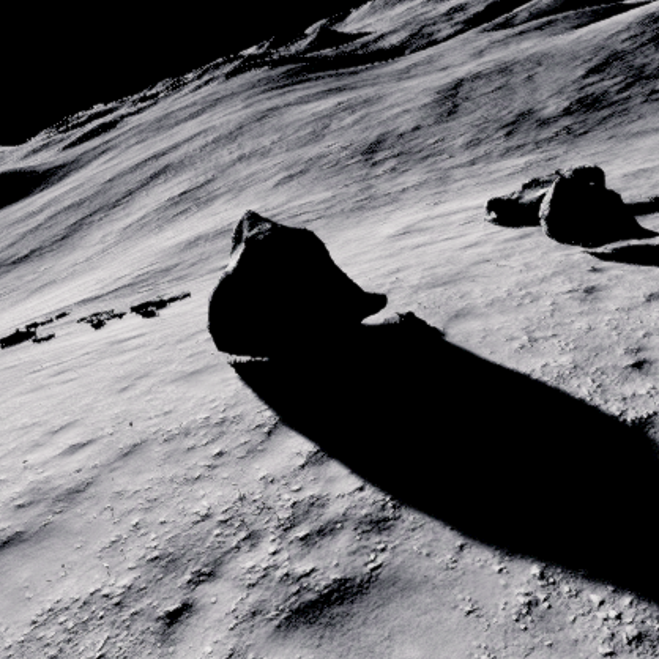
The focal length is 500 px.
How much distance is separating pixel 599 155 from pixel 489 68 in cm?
3411

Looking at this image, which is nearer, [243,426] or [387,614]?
[387,614]

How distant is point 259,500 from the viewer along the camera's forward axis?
551cm

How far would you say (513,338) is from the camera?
777 cm

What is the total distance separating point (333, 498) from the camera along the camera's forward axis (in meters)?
5.30

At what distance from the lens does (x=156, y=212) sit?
176ft

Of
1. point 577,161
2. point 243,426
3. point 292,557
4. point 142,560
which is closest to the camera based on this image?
point 292,557

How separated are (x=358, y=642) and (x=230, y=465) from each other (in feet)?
9.29

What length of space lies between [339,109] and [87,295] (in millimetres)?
48486

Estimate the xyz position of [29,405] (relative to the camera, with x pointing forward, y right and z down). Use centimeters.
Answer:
(977, -610, 154)

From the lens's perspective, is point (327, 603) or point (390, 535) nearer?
point (327, 603)

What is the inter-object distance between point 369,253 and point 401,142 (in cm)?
2839

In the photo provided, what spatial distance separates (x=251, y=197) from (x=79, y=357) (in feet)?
103

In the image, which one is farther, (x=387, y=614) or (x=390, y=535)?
(x=390, y=535)

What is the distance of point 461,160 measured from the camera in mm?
34428

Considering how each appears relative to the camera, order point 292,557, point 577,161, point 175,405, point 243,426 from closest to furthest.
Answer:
point 292,557 < point 243,426 < point 175,405 < point 577,161

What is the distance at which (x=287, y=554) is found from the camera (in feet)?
15.6

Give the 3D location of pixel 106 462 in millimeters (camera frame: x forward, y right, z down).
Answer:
(6872, -3152, 1867)

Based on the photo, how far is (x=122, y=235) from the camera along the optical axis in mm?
50549

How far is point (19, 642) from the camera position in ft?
14.5

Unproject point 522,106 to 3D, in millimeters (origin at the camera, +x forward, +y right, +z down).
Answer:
(41356, 15171, -17788)

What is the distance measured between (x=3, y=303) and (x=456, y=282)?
46.7 metres

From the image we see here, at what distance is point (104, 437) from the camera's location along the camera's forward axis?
756 cm
